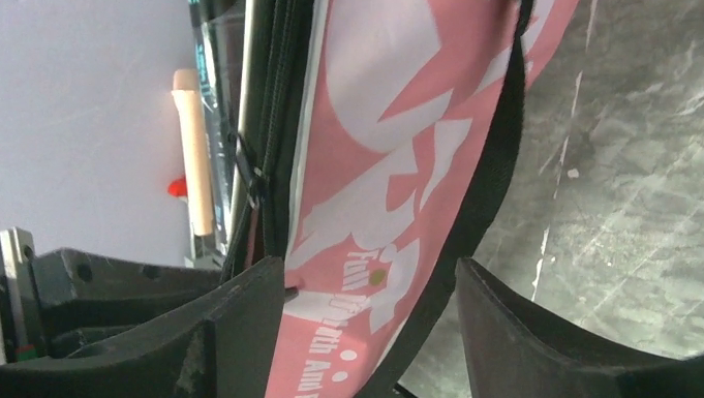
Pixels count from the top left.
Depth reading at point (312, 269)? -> 235 millimetres.
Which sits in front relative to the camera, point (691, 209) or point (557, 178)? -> Point (691, 209).
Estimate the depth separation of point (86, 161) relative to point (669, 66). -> 377 millimetres.
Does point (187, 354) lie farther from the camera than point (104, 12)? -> No.
